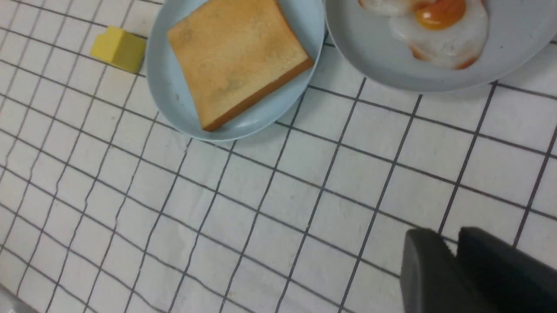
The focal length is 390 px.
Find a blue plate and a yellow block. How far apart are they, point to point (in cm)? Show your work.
Blue plate: pixel (304, 13), depth ≈ 36.2 cm
Yellow block: pixel (119, 47), depth ≈ 40.0 cm
Difference in the image plane ≈ 18.7 cm
Depth difference = 40.0 - 36.2 = 3.8 cm
Straight-line distance = sqrt(difference in the image plane^2 + depth difference^2) = sqrt(18.7^2 + 3.8^2) = 19.1 cm
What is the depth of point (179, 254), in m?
0.38
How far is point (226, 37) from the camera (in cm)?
37.3
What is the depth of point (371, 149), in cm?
32.5
